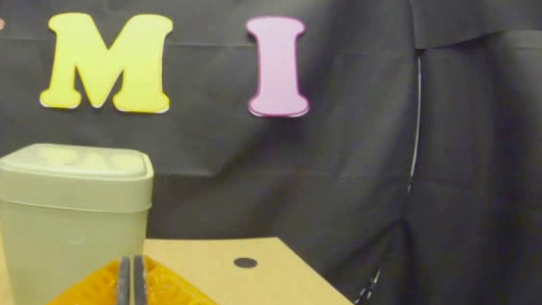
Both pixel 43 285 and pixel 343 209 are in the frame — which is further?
pixel 343 209

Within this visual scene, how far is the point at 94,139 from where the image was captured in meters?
0.751

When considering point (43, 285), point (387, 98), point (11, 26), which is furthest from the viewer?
point (387, 98)

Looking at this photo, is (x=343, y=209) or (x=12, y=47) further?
(x=343, y=209)

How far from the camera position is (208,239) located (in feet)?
2.872

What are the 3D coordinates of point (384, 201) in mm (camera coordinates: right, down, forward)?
(373, 175, 976)

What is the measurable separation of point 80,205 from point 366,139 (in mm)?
795

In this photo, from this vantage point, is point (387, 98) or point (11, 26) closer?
point (11, 26)

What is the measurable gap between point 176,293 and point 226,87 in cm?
77.1

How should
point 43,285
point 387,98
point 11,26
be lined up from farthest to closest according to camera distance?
1. point 387,98
2. point 11,26
3. point 43,285

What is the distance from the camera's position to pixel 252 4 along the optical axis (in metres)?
0.834

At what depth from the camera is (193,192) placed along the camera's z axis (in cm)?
84.1

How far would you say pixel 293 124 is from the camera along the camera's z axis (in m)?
0.885

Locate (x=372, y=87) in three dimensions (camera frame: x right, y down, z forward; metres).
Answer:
(0.313, -0.198, 0.914)

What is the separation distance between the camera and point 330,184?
933mm

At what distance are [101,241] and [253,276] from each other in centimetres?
40.2

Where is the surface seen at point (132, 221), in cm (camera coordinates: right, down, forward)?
(-15.9, 9.9, 35.9)

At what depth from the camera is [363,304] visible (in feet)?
3.447

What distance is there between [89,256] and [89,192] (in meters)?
0.103

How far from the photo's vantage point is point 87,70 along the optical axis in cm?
71.9

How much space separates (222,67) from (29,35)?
0.551 metres

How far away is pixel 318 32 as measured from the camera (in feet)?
2.829

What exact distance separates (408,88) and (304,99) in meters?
0.357
